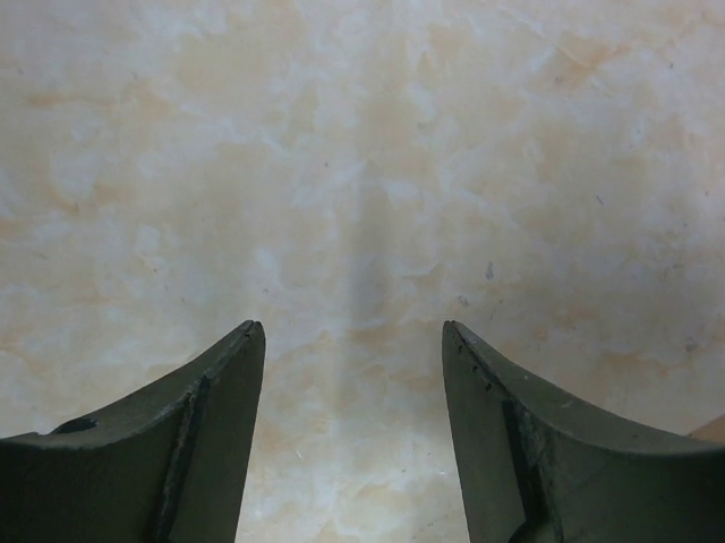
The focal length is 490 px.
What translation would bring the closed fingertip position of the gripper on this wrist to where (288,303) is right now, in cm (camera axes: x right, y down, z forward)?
(-3.9, -0.1, 12.8)

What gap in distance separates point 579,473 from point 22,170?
0.951 ft

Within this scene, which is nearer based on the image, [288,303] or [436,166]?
[288,303]

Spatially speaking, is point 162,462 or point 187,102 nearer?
point 162,462

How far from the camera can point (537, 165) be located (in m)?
0.313

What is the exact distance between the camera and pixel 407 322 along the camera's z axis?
291mm

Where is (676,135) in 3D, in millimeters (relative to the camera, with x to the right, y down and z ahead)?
(214, -93, 336)

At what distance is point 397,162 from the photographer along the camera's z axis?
0.293 meters

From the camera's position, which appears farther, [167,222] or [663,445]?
[167,222]

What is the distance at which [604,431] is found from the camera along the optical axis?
2.78 inches

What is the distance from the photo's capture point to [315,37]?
0.285 metres

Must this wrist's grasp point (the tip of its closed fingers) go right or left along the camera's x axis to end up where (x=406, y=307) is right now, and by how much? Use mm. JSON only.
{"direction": "right", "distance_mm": 29}

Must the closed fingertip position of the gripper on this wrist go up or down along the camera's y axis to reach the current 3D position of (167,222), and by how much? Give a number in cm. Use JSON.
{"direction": "up", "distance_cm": 4.6}

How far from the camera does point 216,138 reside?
0.271m

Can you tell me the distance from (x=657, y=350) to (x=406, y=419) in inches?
7.01

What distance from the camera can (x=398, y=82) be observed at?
0.295m

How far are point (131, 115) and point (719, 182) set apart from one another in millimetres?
383

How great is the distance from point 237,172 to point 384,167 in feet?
0.280

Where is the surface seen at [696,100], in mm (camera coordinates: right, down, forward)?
(230, -119, 340)

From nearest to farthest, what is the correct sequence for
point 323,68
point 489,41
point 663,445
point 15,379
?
point 663,445
point 15,379
point 323,68
point 489,41

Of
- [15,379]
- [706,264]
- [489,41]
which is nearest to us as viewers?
[15,379]

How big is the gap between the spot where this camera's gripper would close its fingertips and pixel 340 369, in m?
0.138

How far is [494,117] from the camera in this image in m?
0.307

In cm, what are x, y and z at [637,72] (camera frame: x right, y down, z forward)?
(18.5, -13.4, 33.1)

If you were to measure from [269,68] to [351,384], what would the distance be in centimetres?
18.8

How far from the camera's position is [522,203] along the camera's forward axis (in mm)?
310

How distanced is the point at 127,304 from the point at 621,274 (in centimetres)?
30.3
